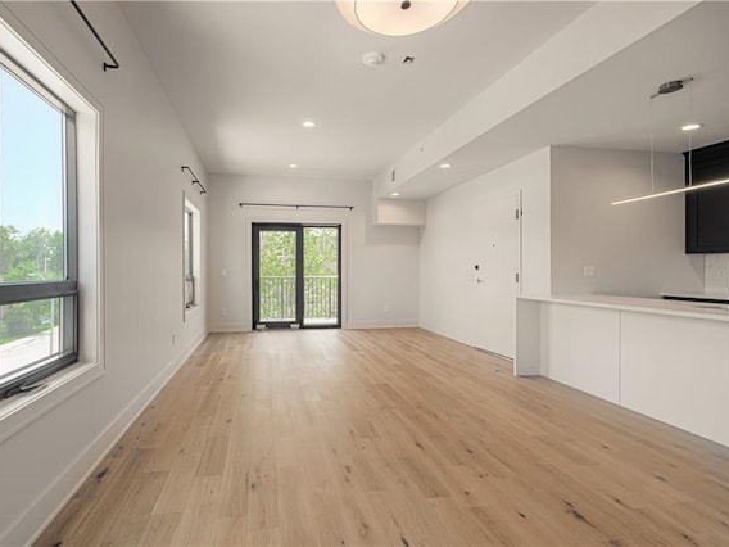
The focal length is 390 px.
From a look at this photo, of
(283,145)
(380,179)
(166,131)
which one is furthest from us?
(380,179)

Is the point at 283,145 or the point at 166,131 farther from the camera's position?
the point at 283,145

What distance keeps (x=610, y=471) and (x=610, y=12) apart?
2699 millimetres

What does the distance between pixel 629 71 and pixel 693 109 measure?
1.25m

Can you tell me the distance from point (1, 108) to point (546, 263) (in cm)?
435

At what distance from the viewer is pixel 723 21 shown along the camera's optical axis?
2.10 m

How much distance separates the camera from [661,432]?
2.83 m

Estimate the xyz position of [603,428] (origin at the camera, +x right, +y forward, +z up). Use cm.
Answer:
(174, 288, -112)

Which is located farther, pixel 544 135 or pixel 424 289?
pixel 424 289

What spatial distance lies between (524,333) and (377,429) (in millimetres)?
2292

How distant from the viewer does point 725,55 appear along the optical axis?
2.46m

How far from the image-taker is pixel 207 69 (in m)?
3.28

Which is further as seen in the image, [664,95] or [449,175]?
[449,175]

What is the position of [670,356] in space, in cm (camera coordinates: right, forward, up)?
(229, 298, -62)

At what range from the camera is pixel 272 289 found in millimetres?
7369

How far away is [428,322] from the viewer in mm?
7458

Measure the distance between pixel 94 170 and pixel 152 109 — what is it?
1.39 m

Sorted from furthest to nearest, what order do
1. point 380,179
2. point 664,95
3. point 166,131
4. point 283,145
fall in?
point 380,179
point 283,145
point 166,131
point 664,95

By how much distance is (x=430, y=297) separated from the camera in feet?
24.0

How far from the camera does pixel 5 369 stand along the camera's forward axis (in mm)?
1644

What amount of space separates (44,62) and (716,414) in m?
4.32

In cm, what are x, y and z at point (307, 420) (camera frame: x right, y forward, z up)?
(-43, 293, -111)

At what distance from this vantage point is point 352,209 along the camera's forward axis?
7554mm
